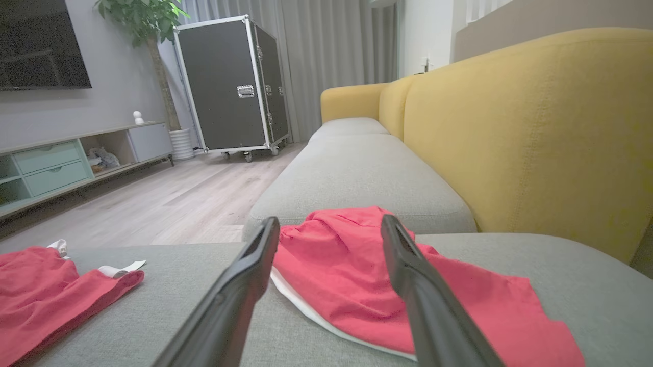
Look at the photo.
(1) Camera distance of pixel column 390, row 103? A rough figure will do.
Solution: 181 cm
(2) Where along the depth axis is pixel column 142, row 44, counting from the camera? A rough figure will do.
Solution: 277 cm
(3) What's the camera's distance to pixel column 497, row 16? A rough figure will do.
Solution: 102 cm
